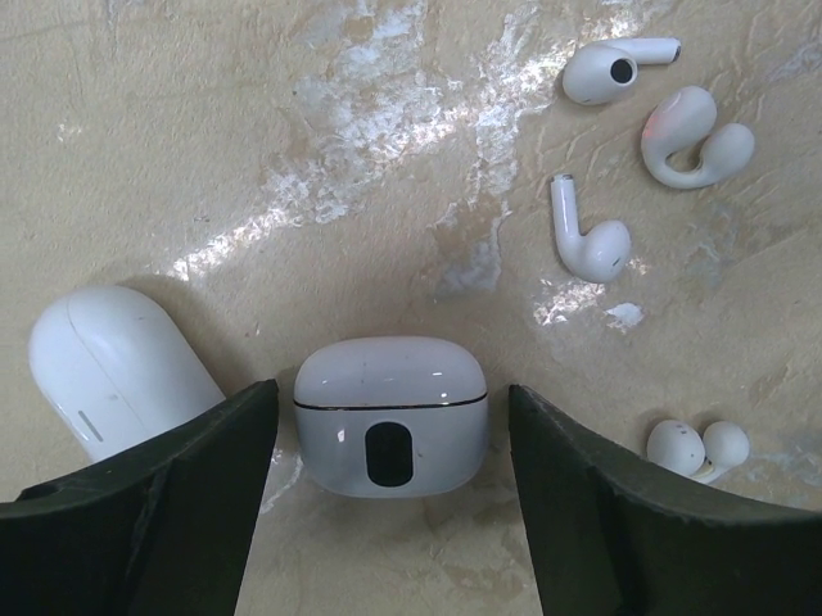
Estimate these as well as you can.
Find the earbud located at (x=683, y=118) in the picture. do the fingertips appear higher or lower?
lower
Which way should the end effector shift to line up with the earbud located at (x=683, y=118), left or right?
right
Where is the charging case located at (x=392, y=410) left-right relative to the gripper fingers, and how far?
0.001 m right
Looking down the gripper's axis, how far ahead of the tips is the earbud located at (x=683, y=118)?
0.038 m
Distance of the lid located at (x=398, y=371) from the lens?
0.130 m
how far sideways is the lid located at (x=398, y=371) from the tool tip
0.003 m right
